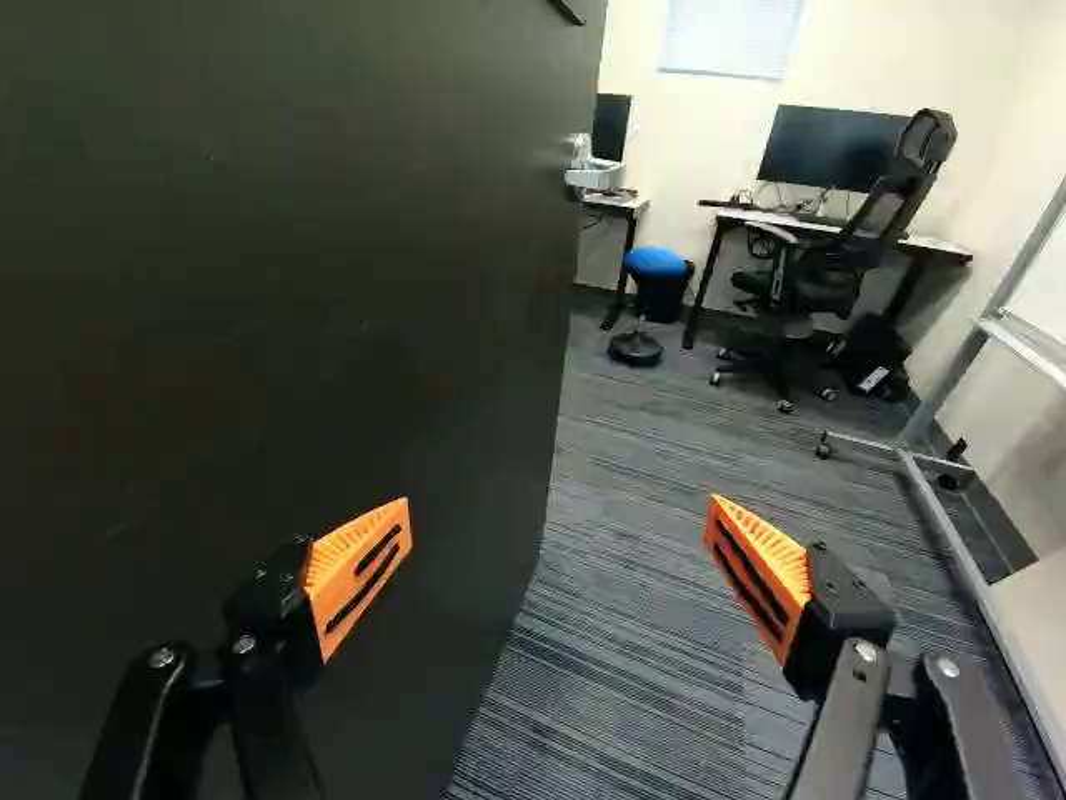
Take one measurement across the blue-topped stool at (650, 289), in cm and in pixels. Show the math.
Physical size ~ 61.9 cm
Endpoints: (627, 362), (664, 249)
Apparent size = sqrt((664 - 627)**2 + (362 - 249)**2) = 119 px
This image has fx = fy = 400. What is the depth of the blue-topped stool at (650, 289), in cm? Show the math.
Depth = focal length * physical size / apparent size = 400 * 61.9 / 119 = 208.1 cm
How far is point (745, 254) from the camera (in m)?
2.638
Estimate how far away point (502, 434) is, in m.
0.532
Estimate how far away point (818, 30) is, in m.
1.987
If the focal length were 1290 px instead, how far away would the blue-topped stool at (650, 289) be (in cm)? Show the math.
Depth = focal length * physical size / apparent size = 1290 * 61.9 / 119 = 671.0 cm
